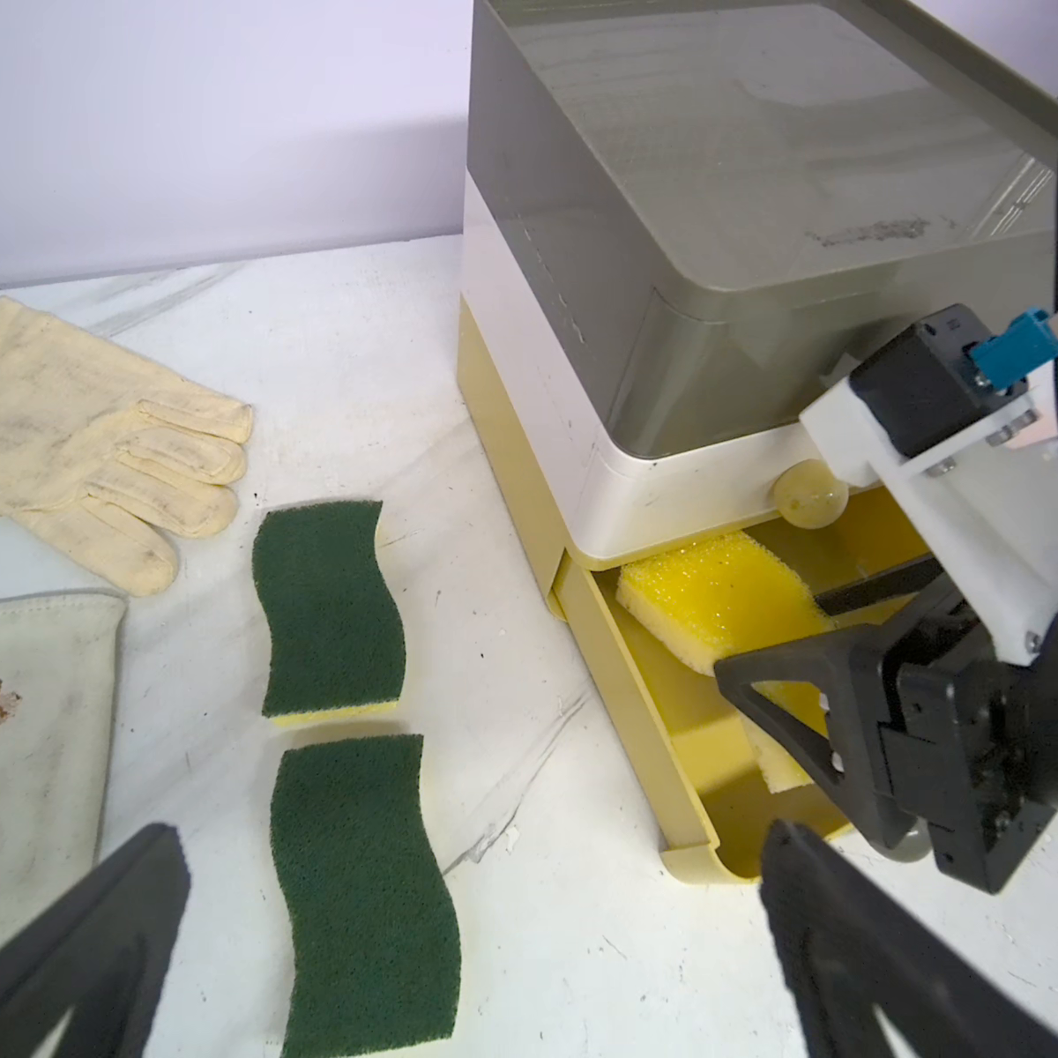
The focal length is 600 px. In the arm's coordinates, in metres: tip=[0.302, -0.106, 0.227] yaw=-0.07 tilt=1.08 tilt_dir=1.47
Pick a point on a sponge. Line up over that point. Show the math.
Sponge: pixel (374, 923)
Where the gripper would land: (454, 923)
Gap right in the picture ~ -0.033 m
Gap up in the picture ~ 0.000 m
Picture right, in the arm's axes = (cos(yaw), sin(yaw)) = (cos(-0.07), sin(-0.07)) = (0.998, -0.070)
Picture up, in the arm's axes = (-sin(yaw), cos(yaw)) = (0.070, 0.998)
Move = gap right * picture right + gap up * picture up = -0.033 * (0.998, -0.070) + 0.000 * (0.070, 0.998) = (-0.033, 0.002) m
Goal = tip + move = (0.302, -0.106) + (-0.033, 0.002) = (0.269, -0.104) m
Distance to move = sqrt((-0.033)**2 + 0.002**2) = 0.033 m
Lined up before the move (within 0.02 m)? 0.033 >= 0.02, so no
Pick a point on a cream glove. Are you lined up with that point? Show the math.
Cream glove: pixel (50, 428)
Where the gripper would land: (454, 923)
Gap right in the picture ~ -0.263 m
Gap up in the picture ~ 0.250 m
Picture right, in the arm's axes = (cos(yaw), sin(yaw)) = (cos(-0.07), sin(-0.07)) = (0.998, -0.070)
Picture up, in the arm's axes = (-sin(yaw), cos(yaw)) = (0.070, 0.998)
Move = gap right * picture right + gap up * picture up = -0.263 * (0.998, -0.070) + 0.250 * (0.070, 0.998) = (-0.245, 0.268) m
Goal = tip + move = (0.302, -0.106) + (-0.245, 0.268) = (0.057, 0.162) m
Distance to move = sqrt((-0.245)**2 + 0.268**2) = 0.363 m
Lined up (within 0.02 m)? 0.363 >= 0.02, so no
